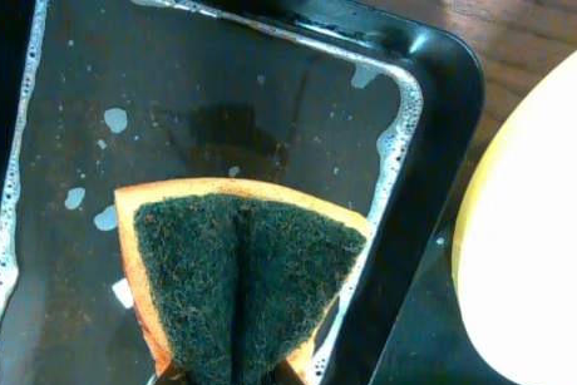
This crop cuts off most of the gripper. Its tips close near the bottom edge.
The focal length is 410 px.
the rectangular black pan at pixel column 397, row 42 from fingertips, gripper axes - 6.8 centimetres right; 6.7 centimetres up; 10.9 centimetres forward.
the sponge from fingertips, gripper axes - 0.3 centimetres right; 2.8 centimetres up; 0.9 centimetres forward.
